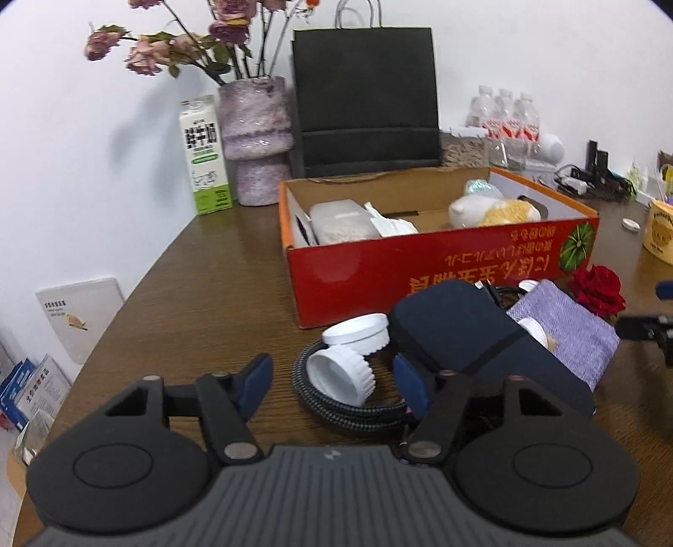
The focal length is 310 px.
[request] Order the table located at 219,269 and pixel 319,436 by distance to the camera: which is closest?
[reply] Pixel 319,436, I think.
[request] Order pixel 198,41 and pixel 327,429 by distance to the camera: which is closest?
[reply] Pixel 327,429, I think.
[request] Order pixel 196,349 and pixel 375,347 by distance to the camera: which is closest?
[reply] Pixel 375,347, I think.
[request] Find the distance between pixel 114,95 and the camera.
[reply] Close to 506 mm.
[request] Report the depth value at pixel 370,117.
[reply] Estimated at 505 mm.
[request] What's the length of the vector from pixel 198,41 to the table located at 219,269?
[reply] Somewhere around 432 mm.
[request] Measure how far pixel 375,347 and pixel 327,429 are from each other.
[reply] Roughly 57 mm.
